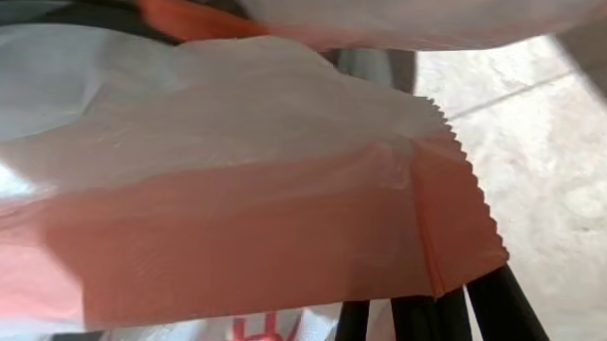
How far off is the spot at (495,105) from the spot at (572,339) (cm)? 27.0 centimeters.
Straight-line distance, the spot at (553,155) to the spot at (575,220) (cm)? 7.1 centimeters.
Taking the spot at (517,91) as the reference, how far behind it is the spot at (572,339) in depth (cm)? 12.2 centimeters.
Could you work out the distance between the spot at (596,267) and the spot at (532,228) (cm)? 7.5 centimeters.
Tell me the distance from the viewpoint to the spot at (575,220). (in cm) 52.5 centimeters.
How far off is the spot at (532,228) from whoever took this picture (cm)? 53.5 centimeters.
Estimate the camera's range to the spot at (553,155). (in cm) 49.6 centimeters.
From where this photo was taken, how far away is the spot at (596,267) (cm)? 54.7 centimeters.
